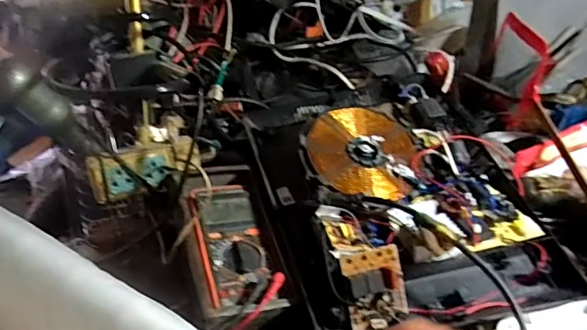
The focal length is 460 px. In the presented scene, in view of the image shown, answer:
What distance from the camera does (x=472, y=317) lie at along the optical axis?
0.45 meters

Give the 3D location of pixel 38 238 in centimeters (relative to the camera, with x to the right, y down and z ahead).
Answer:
(-21.1, 6.1, 36.2)

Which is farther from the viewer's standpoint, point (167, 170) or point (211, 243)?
point (167, 170)

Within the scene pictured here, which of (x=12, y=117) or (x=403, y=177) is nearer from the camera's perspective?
(x=12, y=117)

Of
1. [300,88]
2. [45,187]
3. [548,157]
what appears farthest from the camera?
[45,187]

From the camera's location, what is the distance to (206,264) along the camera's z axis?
48.3 centimetres

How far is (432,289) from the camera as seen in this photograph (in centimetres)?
49.3

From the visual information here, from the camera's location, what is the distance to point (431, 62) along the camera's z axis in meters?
0.79

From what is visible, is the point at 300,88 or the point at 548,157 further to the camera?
the point at 300,88

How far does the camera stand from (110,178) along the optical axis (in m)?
0.53

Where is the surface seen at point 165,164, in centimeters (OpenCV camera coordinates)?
(-15.9, -0.1, 55.9)

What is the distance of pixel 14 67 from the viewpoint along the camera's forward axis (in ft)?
1.52

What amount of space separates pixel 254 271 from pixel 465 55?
1.737 ft

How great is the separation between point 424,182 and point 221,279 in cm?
26.7

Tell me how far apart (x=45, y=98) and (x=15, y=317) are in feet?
0.81

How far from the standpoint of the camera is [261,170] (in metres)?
0.58

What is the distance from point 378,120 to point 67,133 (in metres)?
0.39

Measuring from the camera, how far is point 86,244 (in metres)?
0.60

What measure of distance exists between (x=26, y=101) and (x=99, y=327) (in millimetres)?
288

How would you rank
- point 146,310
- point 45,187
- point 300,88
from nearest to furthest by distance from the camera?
point 146,310, point 300,88, point 45,187

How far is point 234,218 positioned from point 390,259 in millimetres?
188

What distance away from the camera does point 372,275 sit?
1.445ft

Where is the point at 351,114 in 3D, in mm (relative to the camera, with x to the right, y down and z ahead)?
(75, -66, 623)
